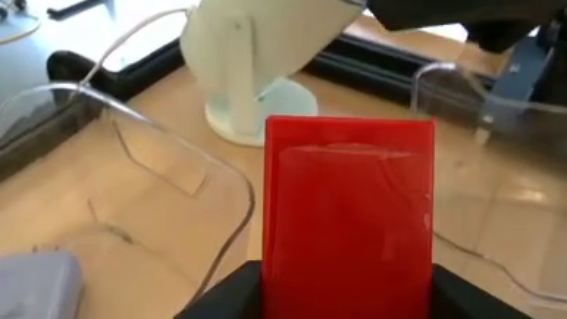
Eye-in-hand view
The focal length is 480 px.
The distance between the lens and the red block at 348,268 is 9.4 cm.
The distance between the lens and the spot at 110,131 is 42.4 cm.
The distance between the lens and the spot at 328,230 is 9.6 cm.
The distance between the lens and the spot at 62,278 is 27.0 cm.
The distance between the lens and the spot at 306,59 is 37.8 cm.
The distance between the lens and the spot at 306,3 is 32.1 cm.
